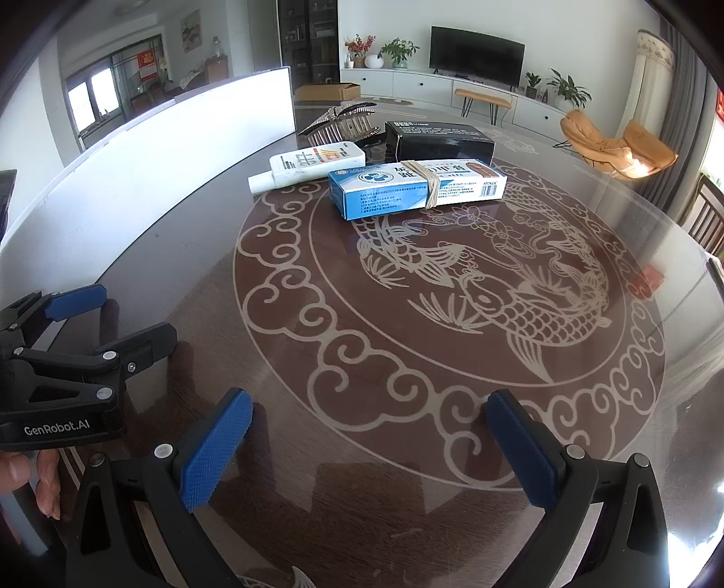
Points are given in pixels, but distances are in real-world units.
* **Euclidean point (503, 228)–point (357, 386):** 0.16 meters
* **closer to viewer point (541, 185) vs point (503, 228):** Point (503, 228)
* **sensor-to-point (331, 387) distance:** 0.12 meters
* **point (198, 235) depth from viewpoint:** 0.19 meters
* **viewer distance to point (584, 365):** 0.12 meters
* **camera range to point (514, 525):** 0.08 meters
* **direct distance point (584, 365)–point (331, 387):** 0.14 meters
